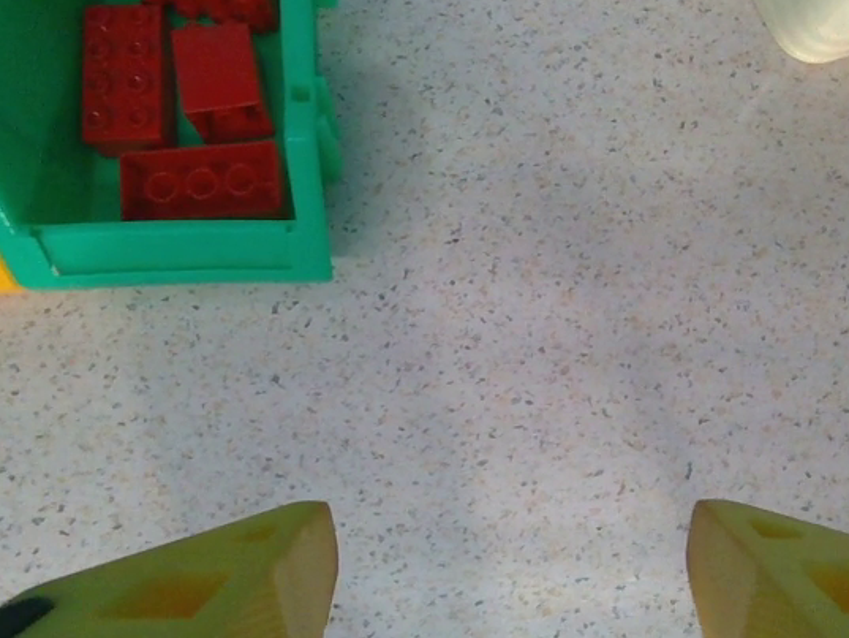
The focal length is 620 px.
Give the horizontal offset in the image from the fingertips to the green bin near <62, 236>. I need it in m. left 0.166 m
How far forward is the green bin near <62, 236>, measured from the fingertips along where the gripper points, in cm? 14.7 cm
